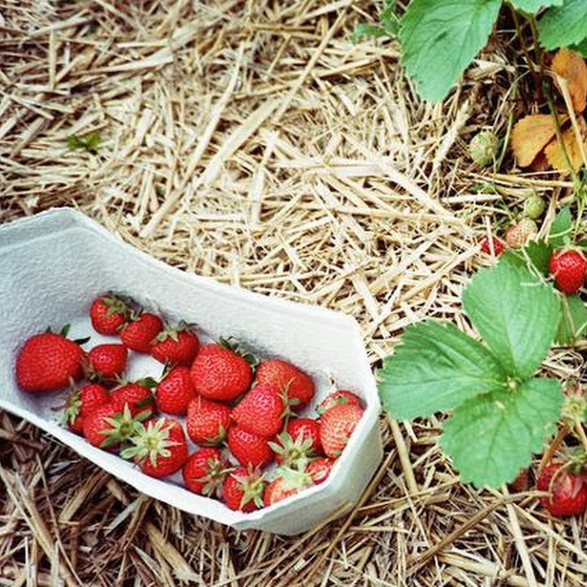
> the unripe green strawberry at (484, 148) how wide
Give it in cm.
Roughly 1.8 cm.
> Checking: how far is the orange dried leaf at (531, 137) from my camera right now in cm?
The orange dried leaf at (531, 137) sits about 97.7 cm away.
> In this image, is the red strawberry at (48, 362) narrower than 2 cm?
Nope
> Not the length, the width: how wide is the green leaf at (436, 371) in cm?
Somewhere near 5.9 cm.
